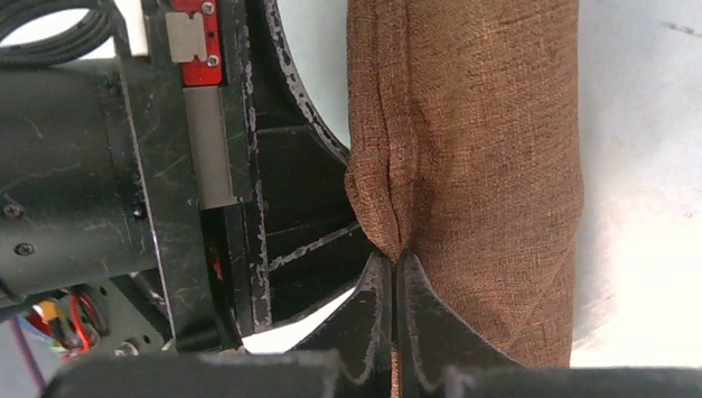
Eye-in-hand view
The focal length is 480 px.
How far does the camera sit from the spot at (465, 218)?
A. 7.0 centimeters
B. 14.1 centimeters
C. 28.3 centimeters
B.
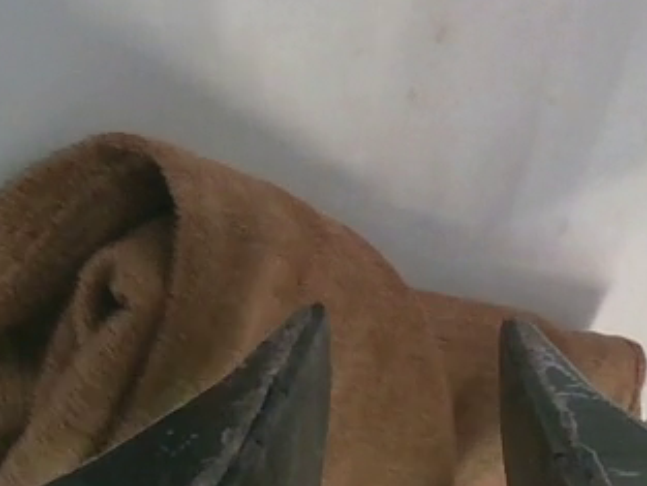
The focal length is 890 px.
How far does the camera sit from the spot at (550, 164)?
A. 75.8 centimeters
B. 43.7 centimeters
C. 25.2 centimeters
C.
